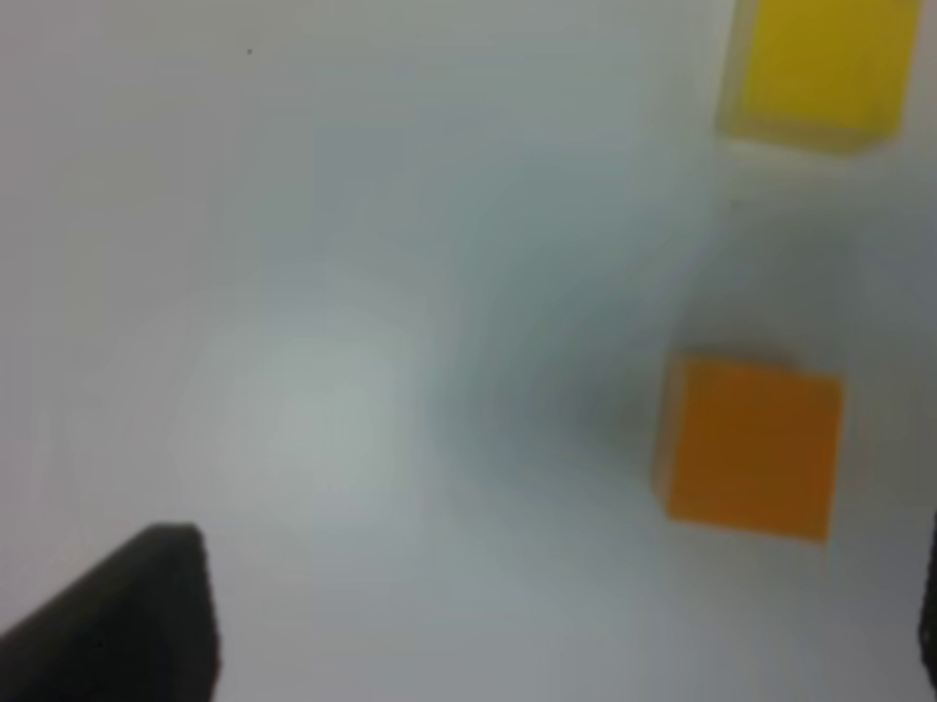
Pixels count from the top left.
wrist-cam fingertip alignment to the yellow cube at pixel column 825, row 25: Right by 73 mm / up by 46 mm.
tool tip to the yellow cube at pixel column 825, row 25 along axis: 160 mm.
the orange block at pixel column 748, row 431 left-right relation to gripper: Right.
